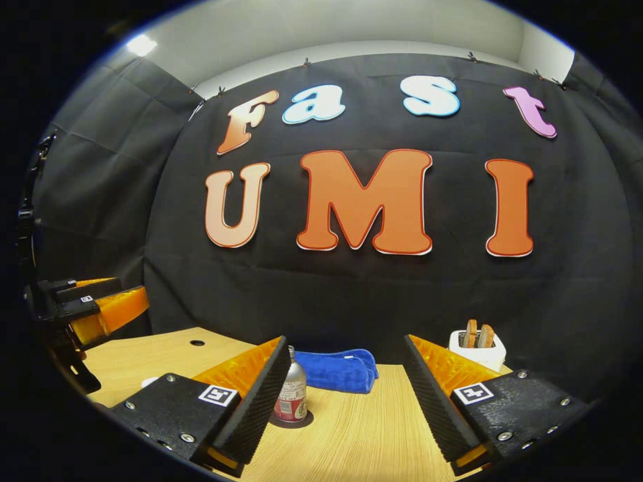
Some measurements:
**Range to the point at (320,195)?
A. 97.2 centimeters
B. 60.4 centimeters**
B

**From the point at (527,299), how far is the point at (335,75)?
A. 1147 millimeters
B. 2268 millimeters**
A

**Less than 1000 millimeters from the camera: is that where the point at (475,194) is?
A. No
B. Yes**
B

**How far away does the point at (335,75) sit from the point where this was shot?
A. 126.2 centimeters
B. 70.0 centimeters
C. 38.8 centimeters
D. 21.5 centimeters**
B

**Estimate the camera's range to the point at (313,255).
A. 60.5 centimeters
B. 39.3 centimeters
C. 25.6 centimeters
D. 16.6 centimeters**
A

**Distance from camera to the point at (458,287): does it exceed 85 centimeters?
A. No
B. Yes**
A

